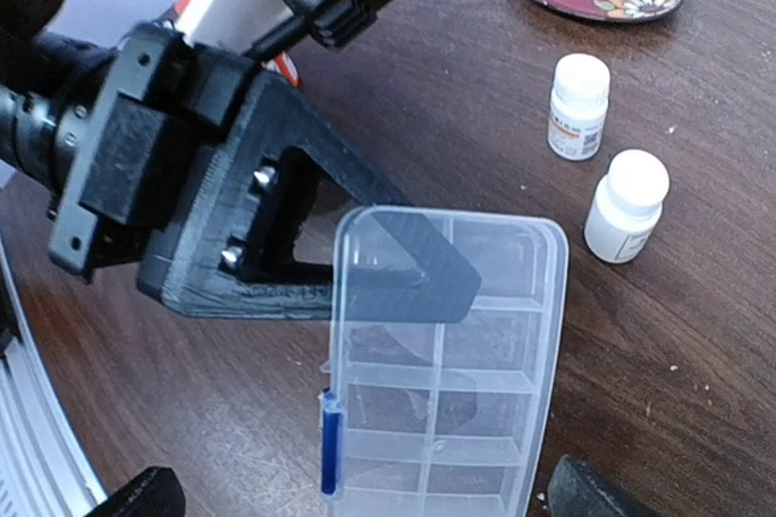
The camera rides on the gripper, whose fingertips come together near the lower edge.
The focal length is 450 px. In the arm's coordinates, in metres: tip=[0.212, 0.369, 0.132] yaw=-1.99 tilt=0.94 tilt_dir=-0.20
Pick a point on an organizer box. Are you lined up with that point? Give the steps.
Organizer box: at (447, 392)
Going straight down, the gripper lands at: (389, 494)
Error right in the image ≈ 0.019 m
Error up in the image ≈ 0.026 m
Image right, in the arm's axes = (cos(yaw), sin(yaw)) = (cos(-1.99), sin(-1.99)) = (-0.407, -0.913)
Image up, in the arm's axes = (-sin(yaw), cos(yaw)) = (0.913, -0.407)
Move = error right × image right + error up × image up = 0.019 × (-0.407, -0.913) + 0.026 × (0.913, -0.407) = (0.016, -0.028) m
Target = tip + move = (0.212, 0.369) + (0.016, -0.028) = (0.228, 0.341) m
Length of the move = √(0.016² + (-0.028)²) = 0.032 m
Lined up (within 0.02 m)? 0.032 ≥ 0.02, so no
